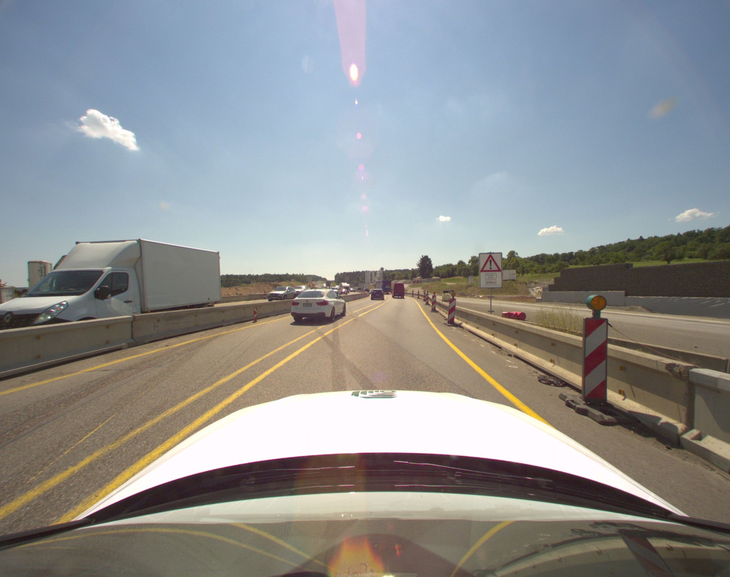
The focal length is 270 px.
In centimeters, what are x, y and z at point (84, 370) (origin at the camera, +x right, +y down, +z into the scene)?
(-532, 153, 508)

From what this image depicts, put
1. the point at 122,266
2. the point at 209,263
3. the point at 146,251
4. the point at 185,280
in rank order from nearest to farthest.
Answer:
the point at 122,266
the point at 146,251
the point at 185,280
the point at 209,263

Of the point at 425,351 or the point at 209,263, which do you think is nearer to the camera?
the point at 425,351

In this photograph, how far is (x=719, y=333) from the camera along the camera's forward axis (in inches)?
567

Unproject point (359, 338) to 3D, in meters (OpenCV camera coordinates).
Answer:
(-0.31, 1.54, 8.30)

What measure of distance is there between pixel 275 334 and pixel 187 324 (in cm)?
304

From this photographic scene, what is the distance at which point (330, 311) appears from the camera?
40.0ft

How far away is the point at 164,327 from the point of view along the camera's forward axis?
27.0 feet

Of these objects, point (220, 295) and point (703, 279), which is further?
point (703, 279)

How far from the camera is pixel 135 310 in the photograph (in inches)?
340

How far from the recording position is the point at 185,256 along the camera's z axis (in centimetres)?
1079

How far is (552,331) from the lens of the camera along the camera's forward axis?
16.4 ft

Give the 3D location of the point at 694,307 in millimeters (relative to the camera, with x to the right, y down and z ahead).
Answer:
(28494, 1782, 23955)

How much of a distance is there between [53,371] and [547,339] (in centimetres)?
923

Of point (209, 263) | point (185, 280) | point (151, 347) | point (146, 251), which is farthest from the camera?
point (209, 263)

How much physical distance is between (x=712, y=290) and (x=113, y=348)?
3883 centimetres

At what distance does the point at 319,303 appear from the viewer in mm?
11123

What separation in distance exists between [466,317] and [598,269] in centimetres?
3165

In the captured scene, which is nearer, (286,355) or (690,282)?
(286,355)

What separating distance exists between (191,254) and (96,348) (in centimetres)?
568

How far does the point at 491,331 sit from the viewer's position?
8240 mm

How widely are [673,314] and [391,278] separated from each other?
5801 cm

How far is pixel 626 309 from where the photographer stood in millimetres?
26691
